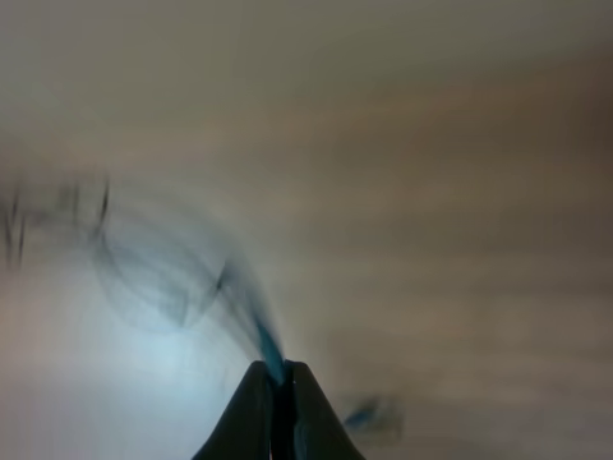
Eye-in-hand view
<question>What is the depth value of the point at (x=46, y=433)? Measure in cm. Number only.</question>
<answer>49.3</answer>
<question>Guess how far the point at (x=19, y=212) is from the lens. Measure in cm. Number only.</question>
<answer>67.5</answer>
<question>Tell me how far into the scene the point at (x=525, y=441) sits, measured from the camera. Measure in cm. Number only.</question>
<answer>37.5</answer>
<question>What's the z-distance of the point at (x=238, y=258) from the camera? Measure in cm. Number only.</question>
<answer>52.7</answer>
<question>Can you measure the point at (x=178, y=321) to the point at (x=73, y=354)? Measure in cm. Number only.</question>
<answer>15.8</answer>
